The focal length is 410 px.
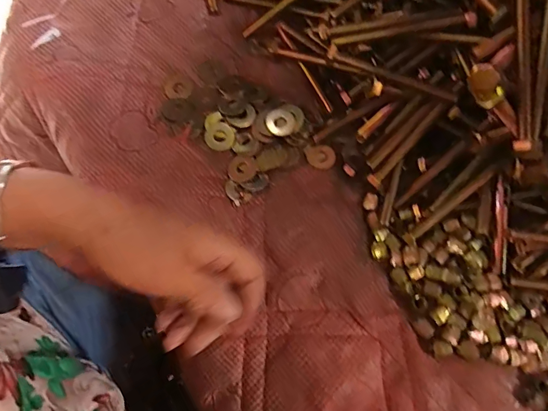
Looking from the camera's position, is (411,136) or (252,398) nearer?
(252,398)

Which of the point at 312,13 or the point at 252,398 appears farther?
the point at 312,13

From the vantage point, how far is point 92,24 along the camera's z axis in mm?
362

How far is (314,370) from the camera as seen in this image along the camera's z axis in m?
0.283

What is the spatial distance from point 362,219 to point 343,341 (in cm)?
9.6

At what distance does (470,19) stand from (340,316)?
9.23 inches

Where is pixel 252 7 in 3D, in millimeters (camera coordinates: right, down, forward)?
(-20, -190, 390)

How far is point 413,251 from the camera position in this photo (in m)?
0.309

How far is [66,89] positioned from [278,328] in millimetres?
263

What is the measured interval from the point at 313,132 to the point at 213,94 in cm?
9.3

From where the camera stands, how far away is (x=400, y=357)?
0.973ft

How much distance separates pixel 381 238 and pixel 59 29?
0.332 m

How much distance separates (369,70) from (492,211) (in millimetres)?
147

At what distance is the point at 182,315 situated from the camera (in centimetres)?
27.5

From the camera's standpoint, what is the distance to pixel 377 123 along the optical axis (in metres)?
0.335

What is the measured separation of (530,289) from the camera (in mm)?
313

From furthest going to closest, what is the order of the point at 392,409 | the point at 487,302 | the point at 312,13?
the point at 312,13 → the point at 487,302 → the point at 392,409

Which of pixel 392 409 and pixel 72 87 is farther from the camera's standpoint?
pixel 72 87

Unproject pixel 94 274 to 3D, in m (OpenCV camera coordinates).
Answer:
(-0.173, 0.067, 0.385)

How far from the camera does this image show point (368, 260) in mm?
319

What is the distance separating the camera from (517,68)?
0.891 feet

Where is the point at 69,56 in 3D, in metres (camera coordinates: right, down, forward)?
(-0.179, -0.130, 0.350)

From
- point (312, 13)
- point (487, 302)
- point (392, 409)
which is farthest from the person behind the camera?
point (312, 13)
